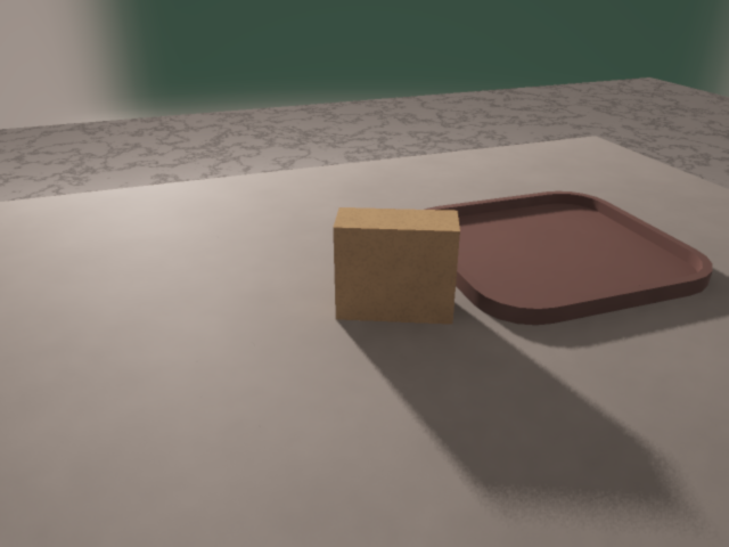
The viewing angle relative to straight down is 62°.
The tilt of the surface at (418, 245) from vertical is 0°.
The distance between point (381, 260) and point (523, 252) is 17 cm.
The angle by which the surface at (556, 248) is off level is 0°.
